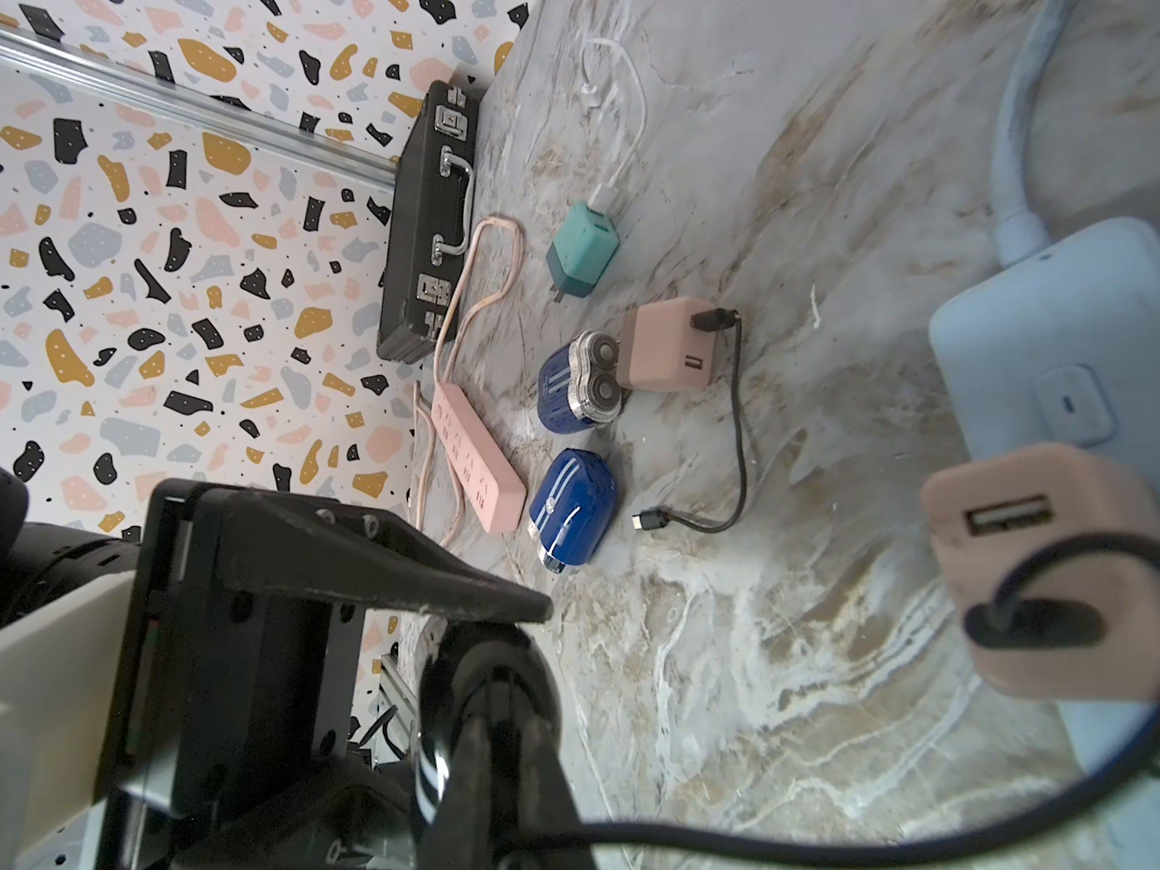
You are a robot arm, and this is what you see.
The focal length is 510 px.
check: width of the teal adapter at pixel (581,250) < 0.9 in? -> no
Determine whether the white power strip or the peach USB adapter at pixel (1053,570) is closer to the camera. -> The peach USB adapter, I think.
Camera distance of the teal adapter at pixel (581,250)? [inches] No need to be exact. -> Depth: 13 in.
